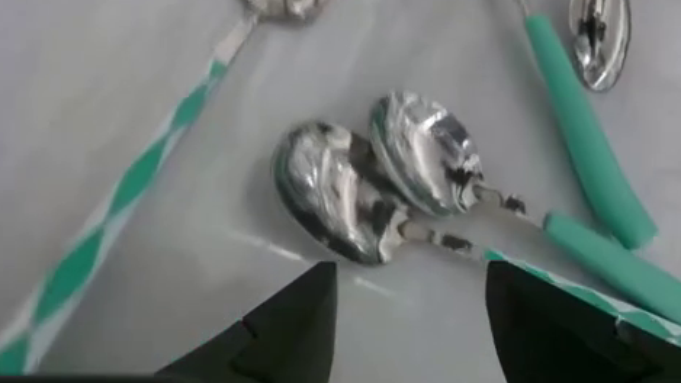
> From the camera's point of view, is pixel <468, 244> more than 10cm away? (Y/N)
Y
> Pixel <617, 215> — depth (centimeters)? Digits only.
19.2
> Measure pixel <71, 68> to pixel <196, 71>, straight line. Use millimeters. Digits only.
35
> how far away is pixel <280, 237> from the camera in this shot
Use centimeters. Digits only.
15.2
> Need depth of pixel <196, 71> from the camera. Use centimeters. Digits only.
15.3
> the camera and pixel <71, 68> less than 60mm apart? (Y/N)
N
